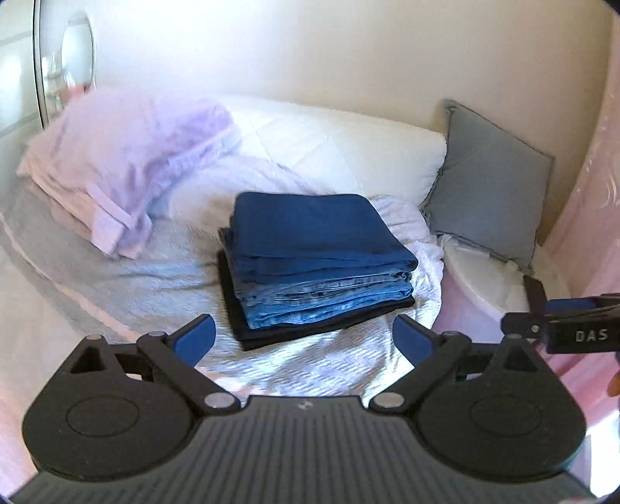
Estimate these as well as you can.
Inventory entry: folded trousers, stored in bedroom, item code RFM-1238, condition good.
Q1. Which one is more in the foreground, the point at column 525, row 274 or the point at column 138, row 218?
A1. The point at column 138, row 218.

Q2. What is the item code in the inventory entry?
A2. The item code is RFM-1238.

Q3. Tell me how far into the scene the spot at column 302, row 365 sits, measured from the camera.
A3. Approx. 416 mm.

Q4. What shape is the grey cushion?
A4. The grey cushion is square.

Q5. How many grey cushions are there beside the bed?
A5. One grey cushion.

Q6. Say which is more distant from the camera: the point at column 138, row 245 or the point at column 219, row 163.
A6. The point at column 219, row 163.

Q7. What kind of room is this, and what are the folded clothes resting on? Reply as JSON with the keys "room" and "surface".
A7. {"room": "bedroom", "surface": "bed"}

